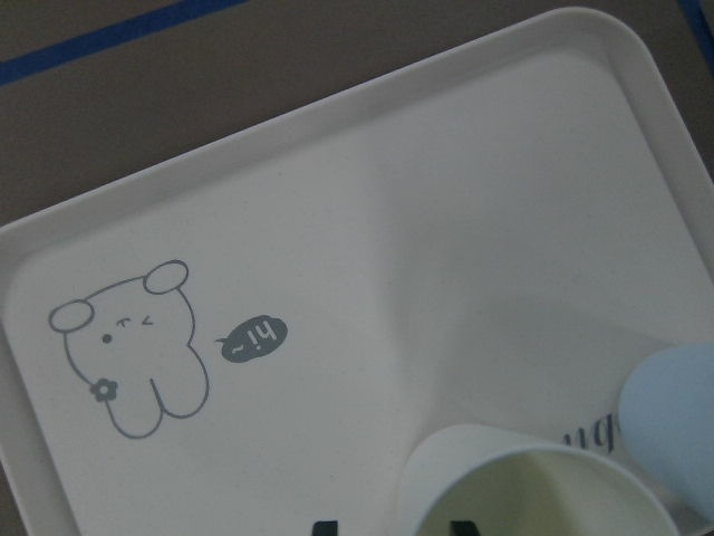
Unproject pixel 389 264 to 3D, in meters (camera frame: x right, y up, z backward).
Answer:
(0.014, 0.003, -0.222)

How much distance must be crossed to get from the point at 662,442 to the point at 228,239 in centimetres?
18.6

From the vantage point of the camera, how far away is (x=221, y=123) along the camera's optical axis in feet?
0.743

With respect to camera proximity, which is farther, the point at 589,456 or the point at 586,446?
the point at 586,446

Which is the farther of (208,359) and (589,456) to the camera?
(208,359)

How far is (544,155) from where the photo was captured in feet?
0.753

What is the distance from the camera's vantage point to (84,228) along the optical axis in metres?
0.216

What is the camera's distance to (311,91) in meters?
0.229

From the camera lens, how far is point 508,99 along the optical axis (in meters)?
0.231

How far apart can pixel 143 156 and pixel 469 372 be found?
16.7 centimetres

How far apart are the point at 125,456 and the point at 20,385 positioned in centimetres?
5.1

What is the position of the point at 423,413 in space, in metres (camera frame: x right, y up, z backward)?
(0.027, -0.060, -0.216)

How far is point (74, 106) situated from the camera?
22.4 centimetres

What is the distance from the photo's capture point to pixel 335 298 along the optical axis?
21.9cm

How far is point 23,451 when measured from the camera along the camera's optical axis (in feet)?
0.670

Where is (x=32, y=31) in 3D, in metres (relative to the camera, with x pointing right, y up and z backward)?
(-0.143, 0.105, -0.226)

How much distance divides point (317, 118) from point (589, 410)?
0.169m

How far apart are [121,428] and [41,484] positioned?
0.036 meters

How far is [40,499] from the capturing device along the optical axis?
0.203 meters

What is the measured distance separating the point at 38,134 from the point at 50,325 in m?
0.082
